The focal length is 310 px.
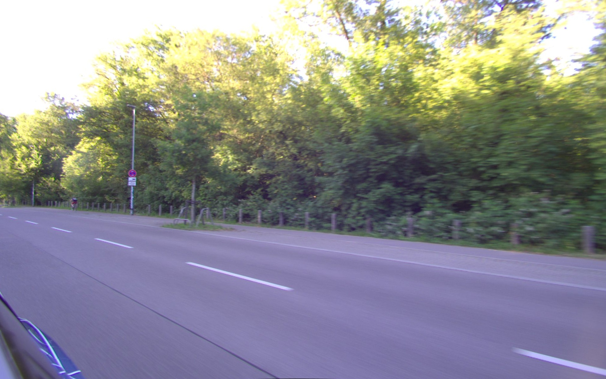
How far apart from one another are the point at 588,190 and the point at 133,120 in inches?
1224

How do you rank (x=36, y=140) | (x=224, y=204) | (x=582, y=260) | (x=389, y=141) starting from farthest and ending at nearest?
(x=36, y=140) > (x=224, y=204) > (x=389, y=141) > (x=582, y=260)

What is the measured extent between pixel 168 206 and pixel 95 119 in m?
11.7

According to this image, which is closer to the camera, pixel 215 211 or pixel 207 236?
pixel 207 236

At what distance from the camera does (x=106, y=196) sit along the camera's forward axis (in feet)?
111

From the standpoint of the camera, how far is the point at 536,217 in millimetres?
9068

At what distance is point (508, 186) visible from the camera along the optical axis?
10654 mm

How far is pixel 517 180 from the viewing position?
394 inches

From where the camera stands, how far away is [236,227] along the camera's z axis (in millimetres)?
16034

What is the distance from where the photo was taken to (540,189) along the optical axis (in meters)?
9.79

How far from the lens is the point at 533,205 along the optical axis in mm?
9091

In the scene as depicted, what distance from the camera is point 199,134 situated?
13.4 m

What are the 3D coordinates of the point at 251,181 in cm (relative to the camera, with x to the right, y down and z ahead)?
(-287, -43, 1935)

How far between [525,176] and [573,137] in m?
2.30

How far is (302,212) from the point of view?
14844mm

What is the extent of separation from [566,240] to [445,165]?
176 inches

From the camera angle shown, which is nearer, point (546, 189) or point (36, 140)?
point (546, 189)

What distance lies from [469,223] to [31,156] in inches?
2346

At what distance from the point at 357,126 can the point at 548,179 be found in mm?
7183

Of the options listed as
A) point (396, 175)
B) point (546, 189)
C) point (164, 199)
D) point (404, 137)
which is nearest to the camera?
point (546, 189)

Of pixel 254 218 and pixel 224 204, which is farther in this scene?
pixel 224 204

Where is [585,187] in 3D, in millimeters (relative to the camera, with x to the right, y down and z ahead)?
(8256, -24, 9071)

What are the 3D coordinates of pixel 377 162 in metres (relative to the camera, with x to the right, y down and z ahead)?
(2.97, -0.94, 11.81)
